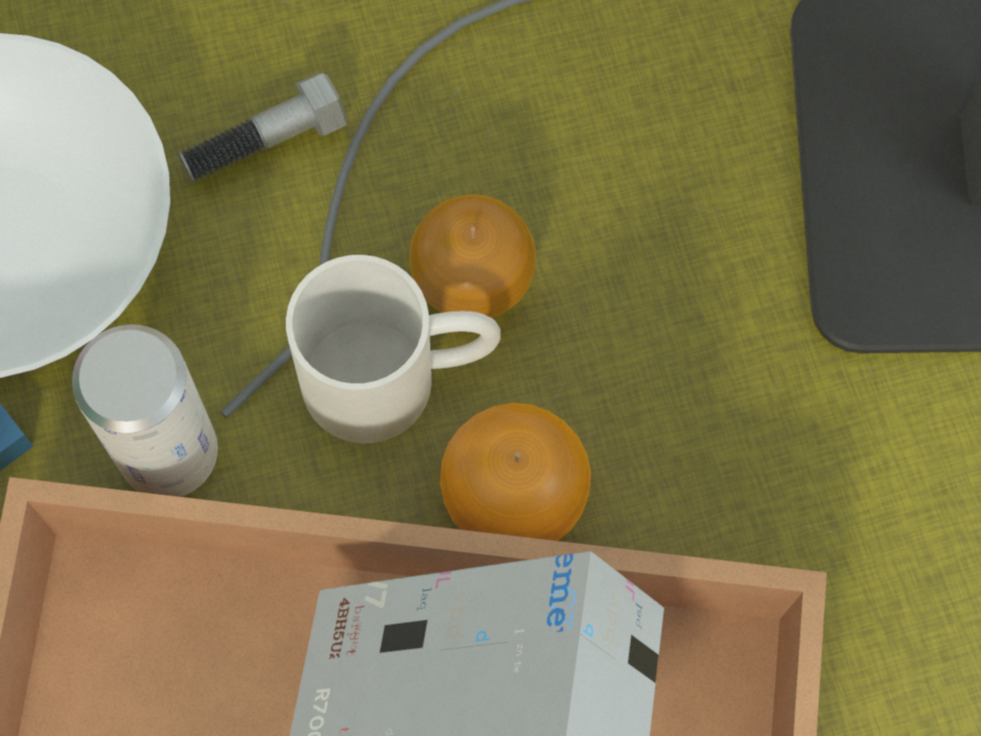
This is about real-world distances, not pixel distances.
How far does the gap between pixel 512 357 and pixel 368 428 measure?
0.309 ft

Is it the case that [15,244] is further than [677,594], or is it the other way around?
[15,244]

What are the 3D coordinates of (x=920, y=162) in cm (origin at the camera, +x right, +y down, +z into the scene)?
(23.9, -11.4, 107.6)

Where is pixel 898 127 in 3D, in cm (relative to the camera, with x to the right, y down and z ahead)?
(22.8, -13.5, 108.3)

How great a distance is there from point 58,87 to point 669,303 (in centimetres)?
35.5

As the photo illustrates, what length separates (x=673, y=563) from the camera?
0.937m

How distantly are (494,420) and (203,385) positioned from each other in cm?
17.2

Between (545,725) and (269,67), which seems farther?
(269,67)

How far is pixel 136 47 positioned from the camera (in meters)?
1.101

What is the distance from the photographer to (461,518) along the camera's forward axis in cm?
97.2

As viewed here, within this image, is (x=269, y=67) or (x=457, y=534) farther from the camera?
(x=269, y=67)

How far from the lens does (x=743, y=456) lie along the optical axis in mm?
1032

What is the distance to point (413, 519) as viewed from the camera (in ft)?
3.343

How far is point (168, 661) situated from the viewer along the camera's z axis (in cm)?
99.1

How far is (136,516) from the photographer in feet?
3.106

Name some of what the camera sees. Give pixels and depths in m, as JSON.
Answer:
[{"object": "mug", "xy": [369, 343], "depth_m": 1.045}]

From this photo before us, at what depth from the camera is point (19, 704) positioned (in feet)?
3.191

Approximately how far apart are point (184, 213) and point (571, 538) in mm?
280
